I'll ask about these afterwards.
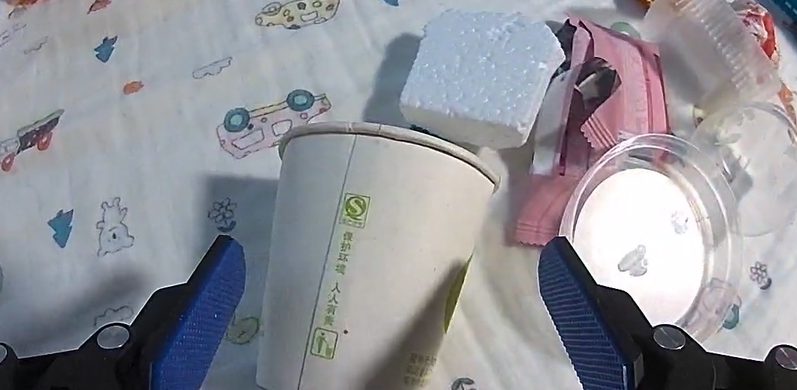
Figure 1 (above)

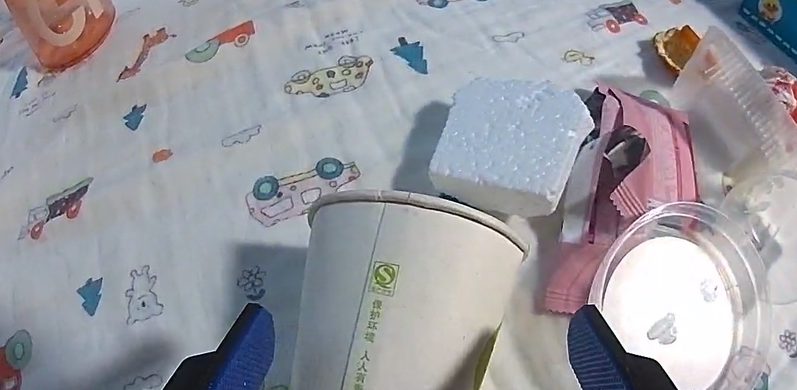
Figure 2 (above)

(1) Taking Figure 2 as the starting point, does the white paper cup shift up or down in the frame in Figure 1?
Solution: Up
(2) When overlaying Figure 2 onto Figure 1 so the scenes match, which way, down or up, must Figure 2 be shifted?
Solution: Up
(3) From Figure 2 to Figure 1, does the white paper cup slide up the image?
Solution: Yes
